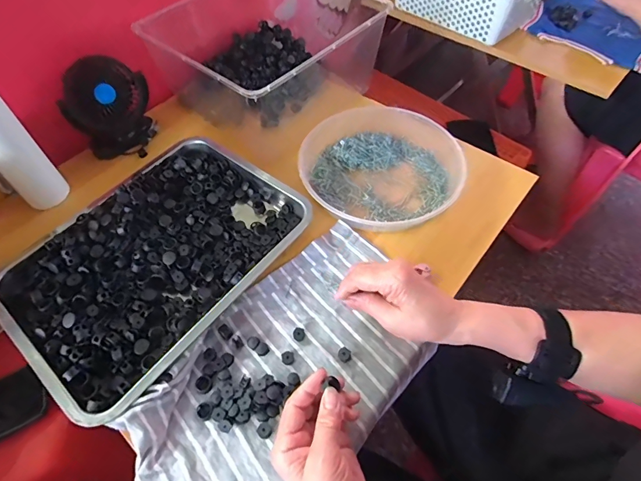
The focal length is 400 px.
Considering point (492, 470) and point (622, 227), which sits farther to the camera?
point (622, 227)

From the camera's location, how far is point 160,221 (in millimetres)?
523

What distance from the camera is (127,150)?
0.625 m

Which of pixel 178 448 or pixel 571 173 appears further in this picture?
pixel 571 173

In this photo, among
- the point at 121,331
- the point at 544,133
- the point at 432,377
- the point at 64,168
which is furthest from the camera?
the point at 544,133

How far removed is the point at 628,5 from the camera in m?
0.749

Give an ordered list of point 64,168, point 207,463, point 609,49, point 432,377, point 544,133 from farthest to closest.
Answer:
point 544,133
point 609,49
point 64,168
point 432,377
point 207,463

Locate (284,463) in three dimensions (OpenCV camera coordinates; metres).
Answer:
(-0.032, 0.190, 0.350)

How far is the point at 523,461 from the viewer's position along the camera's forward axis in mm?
447

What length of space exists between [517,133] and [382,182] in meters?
1.014

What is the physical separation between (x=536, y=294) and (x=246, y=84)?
89.0 centimetres

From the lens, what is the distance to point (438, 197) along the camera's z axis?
558 mm

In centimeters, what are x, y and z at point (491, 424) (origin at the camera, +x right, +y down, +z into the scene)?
(19.5, 21.1, 47.8)

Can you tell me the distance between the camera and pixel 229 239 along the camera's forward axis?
51.8cm

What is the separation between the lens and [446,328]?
39.0cm

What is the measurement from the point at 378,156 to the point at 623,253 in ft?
3.055

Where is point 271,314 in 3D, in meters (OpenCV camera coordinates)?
(-0.060, 0.087, 0.473)

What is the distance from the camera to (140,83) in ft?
1.922

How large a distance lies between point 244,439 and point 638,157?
36.50 inches

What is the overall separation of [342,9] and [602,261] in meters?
0.958

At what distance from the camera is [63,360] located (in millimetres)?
413

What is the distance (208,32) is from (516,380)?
2.346ft

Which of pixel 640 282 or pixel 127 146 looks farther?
pixel 640 282
